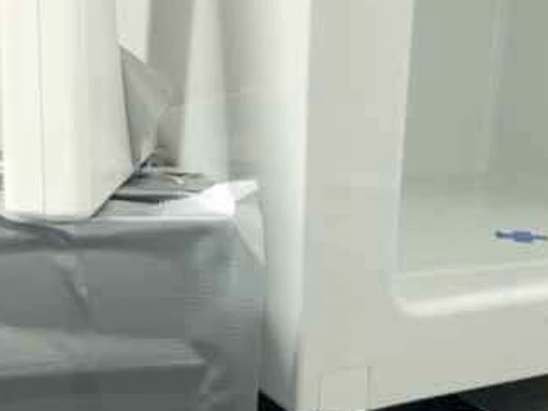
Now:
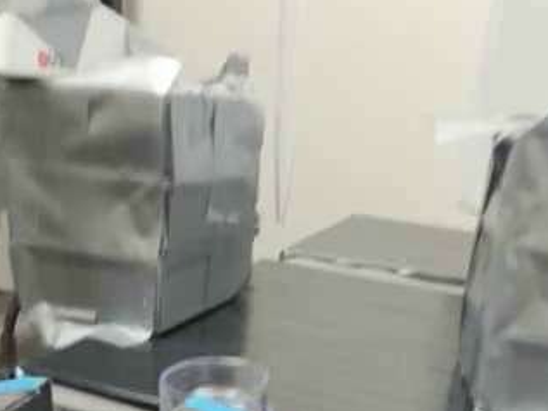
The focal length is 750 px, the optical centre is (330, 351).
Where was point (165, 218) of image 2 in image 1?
out of view
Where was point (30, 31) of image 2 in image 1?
out of view
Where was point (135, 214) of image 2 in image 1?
out of view
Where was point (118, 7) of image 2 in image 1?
out of view
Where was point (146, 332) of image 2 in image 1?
out of view
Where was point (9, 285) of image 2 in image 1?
out of view
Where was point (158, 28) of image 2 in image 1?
out of view
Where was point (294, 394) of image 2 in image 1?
out of view
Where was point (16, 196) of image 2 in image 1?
out of view
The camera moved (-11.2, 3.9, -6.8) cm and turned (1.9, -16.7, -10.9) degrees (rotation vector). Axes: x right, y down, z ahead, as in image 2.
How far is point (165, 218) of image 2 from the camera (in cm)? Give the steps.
Same point in image 1: out of view, so can't triangulate
Estimated depth ≈ 33.8 cm
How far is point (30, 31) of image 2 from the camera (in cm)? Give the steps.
Same point in image 1: out of view, so can't triangulate
Estimated depth ≈ 32.8 cm
